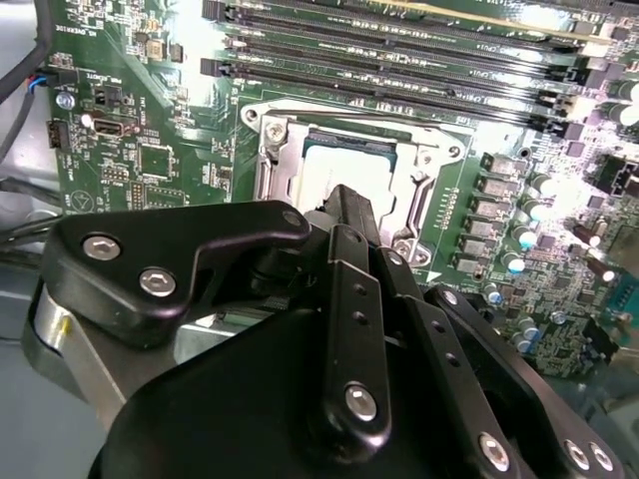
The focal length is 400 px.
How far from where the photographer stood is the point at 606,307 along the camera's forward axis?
8.23 inches

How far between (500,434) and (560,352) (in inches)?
7.52

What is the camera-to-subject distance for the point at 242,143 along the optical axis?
7.33 inches

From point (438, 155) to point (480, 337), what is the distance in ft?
0.323

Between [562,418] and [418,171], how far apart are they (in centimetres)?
11.9

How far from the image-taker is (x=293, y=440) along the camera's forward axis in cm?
6.0

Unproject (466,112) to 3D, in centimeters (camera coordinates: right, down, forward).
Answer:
(6.5, -5.5, 17.3)

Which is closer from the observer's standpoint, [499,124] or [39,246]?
[499,124]

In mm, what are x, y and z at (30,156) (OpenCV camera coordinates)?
(-155, -44, 212)

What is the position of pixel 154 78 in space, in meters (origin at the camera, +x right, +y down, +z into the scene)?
(-0.073, -0.072, 0.177)

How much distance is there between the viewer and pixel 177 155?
19.1cm

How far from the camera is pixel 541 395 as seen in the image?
0.293 feet

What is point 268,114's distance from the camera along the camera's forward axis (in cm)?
17.8

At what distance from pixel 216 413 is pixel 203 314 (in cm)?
3.9

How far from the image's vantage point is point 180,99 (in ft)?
0.590

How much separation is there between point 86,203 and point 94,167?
0.021 m

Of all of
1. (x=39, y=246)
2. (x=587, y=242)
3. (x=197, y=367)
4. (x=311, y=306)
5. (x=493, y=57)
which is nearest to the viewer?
(x=197, y=367)

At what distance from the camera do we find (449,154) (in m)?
0.181

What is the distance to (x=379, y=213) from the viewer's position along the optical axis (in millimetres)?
189

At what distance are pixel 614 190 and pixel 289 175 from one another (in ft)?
0.476

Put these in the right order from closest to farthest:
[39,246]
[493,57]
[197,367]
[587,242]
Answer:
1. [197,367]
2. [493,57]
3. [587,242]
4. [39,246]

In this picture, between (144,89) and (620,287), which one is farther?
(620,287)
